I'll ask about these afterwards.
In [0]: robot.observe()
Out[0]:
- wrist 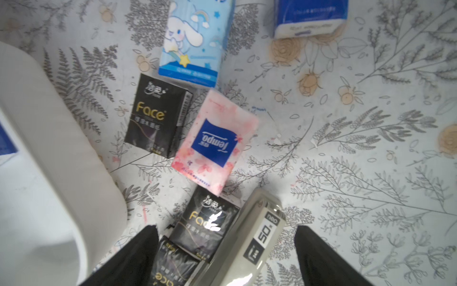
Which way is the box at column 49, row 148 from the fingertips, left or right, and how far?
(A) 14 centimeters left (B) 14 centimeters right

(A) 14 centimeters left

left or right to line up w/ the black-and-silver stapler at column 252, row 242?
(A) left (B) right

(B) right

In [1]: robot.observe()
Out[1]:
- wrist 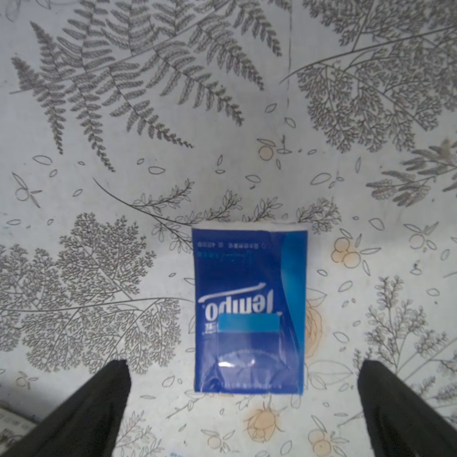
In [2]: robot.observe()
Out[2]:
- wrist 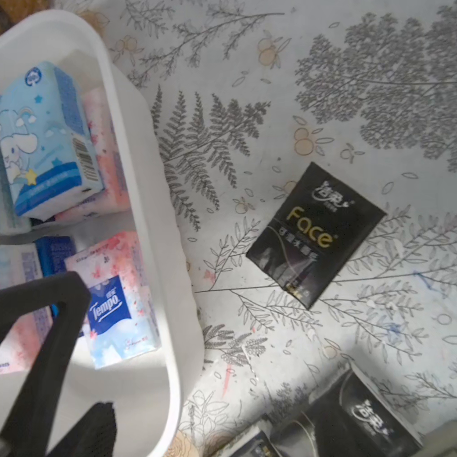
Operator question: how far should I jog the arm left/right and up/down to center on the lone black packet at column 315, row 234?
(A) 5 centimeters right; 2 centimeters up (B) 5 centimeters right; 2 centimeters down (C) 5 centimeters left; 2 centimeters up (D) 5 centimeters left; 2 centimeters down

(A) 5 centimeters right; 2 centimeters up

